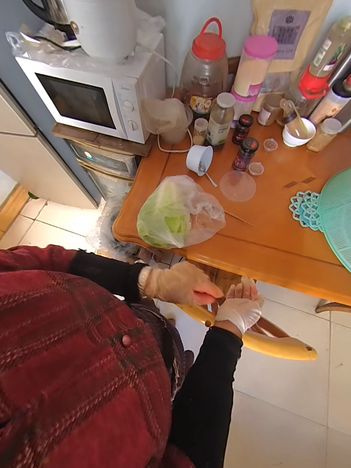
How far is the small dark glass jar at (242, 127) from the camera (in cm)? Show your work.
Opposite edges: (248, 114), (235, 144)
Physical size ~ 13.7 cm
Size in the image = sqrt((248 - 235)**2 + (144 - 114)**2) = 33 px
Focal length ~ 180 px
Depth = focal length * physical size / size in the image = 180 * 13.7 / 33 = 74.7 cm
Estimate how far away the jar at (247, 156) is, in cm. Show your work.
Opposite edges: (253, 138), (236, 170)
Physical size ~ 14.5 cm
Size in the image = sqrt((253 - 236)**2 + (170 - 138)**2) = 36 px
Depth = focal length * physical size / size in the image = 180 * 14.5 / 36 = 72.5 cm
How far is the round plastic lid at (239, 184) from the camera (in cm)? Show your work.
Opposite edges: (219, 186), (256, 186)
Physical size ~ 15.2 cm
Size in the image = 256 - 219 = 37 px
Depth = focal length * physical size / size in the image = 180 * 15.2 / 37 = 73.9 cm
